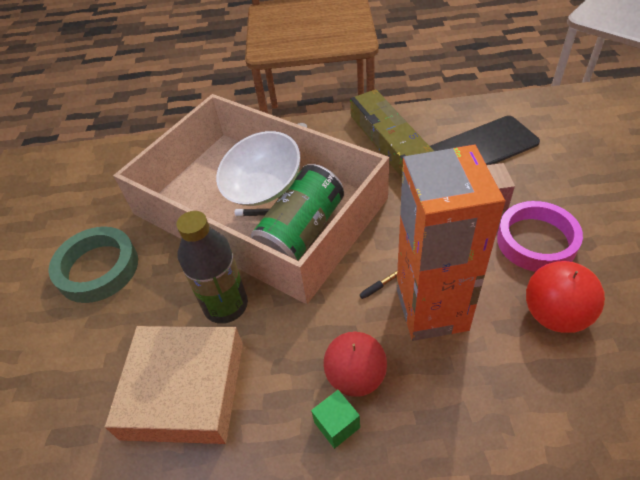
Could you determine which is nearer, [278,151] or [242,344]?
[242,344]

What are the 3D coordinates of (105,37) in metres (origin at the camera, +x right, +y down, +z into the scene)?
(-1.155, -1.090, 2.816)

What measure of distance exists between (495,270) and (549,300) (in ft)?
0.338

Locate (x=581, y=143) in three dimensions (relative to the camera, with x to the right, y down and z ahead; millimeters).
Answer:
(380, -140, 760)

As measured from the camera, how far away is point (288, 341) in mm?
594

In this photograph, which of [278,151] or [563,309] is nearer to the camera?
[563,309]

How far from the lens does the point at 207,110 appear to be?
782 millimetres

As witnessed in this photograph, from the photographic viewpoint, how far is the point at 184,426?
50.1 centimetres

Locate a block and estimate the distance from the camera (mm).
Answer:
(336, 418), 500 mm

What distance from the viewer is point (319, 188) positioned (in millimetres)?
642

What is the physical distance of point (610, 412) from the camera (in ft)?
1.689

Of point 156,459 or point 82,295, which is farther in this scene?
point 82,295

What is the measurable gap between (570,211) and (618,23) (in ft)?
4.362

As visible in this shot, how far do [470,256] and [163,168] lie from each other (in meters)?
0.470

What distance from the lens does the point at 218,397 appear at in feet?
1.696

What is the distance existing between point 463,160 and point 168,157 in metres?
0.456

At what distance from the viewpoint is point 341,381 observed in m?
0.511

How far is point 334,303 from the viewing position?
0.621m
